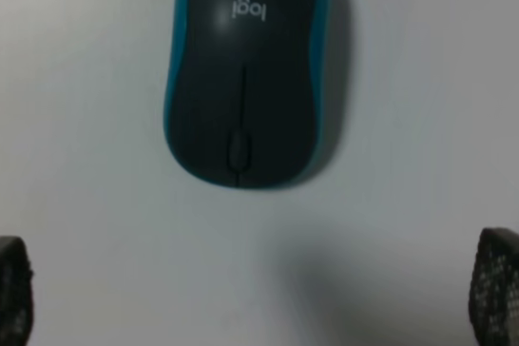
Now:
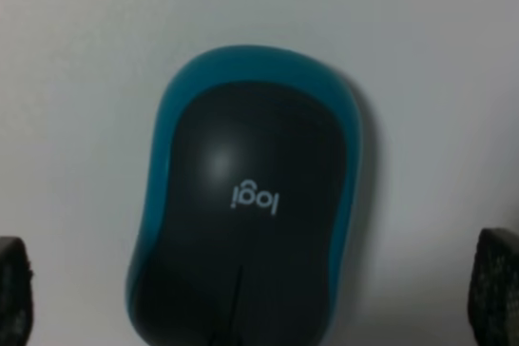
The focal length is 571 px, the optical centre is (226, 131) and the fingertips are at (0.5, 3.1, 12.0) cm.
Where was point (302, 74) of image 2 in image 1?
out of view
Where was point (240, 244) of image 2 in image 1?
[241, 47]
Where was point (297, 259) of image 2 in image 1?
[284, 56]
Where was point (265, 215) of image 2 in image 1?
[257, 21]
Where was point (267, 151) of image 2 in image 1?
out of view
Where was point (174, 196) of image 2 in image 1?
[191, 21]
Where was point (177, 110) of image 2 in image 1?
out of view
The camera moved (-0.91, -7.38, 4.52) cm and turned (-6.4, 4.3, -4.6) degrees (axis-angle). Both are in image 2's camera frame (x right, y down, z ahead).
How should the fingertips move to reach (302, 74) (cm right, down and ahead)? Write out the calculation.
In image 1: out of view, so can't triangulate
Estimated depth ≈ 14.0 cm
Right of the camera = (x - centre x) * depth / focal length = (302 - 226) * 14.0 / 571 = 1.9 cm
Down from the camera = (y - centre y) * depth / focal length = (74 - 131) * 14.0 / 571 = -1.4 cm
From the fingertips = (right, down, depth) - fingertips = (1.9, -1.4, 14.0) - (0.5, 3.1, 12.0) = (1.4, -4.5, 2.0) cm
Is that point where the fingertips would close? no
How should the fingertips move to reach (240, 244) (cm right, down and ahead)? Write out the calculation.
In image 1: (241, 47)
Lens distortion: small
Corrected for the turn = (241, 47) rotated by (6.4, -4.3, 4.6) degrees = (207, -20)
Disparity in y = -20 - 244 = -264 px
Pixels from centre = -20 - 131 = -151 px
Depth = (focal length * move down - pixels from centre * move ahead) / disparity = (571 * (-7.38) - (-151) * 4.52) / (-264) = (-4213.98 - (-682.52)) / (-264) = -3531.46 / (-264) = 13.4 cm
Right of the camera = (x - centre x) * depth / focal length = (240 - 226) * 13.4 / 571 = 0.3 cm
Down from the camera = (y - centre y) * depth / focal length = (244 - 131) * 13.4 / 571 = 2.7 cm
From the fingertips = (right, down, depth) - fingertips = (0.3, 2.7, 13.4) - (0.5, 3.1, 12.0) = (-0.2, -0.4, 1.4) cm
Is that point where the fingertips would close? maybe
